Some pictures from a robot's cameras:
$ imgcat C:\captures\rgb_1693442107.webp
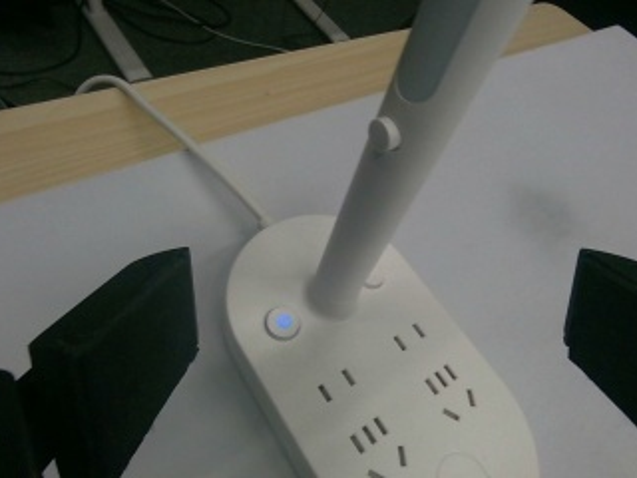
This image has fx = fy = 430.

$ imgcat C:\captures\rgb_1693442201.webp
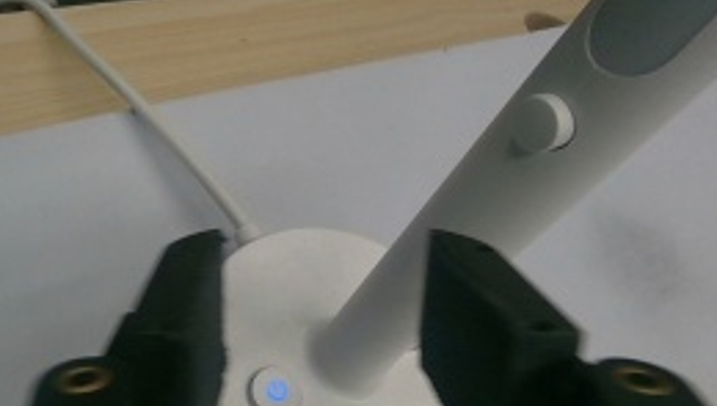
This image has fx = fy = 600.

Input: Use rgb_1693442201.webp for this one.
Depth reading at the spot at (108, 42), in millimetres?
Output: 301 millimetres
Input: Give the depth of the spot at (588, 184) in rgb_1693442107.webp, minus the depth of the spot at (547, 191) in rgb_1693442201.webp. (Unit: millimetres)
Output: 239 millimetres
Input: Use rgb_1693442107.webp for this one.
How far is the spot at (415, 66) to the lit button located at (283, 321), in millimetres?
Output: 129 millimetres
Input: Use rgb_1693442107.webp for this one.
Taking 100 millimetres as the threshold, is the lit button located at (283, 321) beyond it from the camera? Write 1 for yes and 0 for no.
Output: 1
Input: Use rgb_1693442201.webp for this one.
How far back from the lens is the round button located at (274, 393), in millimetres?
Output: 169 millimetres
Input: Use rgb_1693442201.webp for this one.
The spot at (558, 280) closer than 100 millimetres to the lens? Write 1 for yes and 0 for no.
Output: 0
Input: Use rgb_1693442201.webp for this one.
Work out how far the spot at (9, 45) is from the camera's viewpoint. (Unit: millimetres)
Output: 273 millimetres
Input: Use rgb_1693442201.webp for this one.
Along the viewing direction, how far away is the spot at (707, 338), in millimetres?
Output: 311 millimetres
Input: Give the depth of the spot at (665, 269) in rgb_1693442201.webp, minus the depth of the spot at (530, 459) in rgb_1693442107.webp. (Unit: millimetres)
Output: 145 millimetres
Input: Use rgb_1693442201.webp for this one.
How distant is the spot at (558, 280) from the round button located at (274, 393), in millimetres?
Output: 172 millimetres
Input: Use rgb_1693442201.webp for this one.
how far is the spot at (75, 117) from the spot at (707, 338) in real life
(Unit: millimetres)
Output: 319 millimetres
